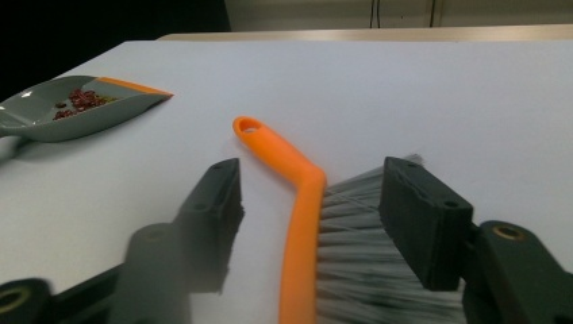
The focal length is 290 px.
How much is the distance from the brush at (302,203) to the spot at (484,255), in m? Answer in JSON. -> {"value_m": 0.115}
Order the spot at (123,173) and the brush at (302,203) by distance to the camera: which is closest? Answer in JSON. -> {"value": "brush at (302,203)"}
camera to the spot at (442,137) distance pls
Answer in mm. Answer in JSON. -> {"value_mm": 206}
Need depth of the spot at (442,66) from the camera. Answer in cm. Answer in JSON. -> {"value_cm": 27.8}
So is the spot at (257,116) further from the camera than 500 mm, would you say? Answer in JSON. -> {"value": false}
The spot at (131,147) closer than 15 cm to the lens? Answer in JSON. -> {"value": false}
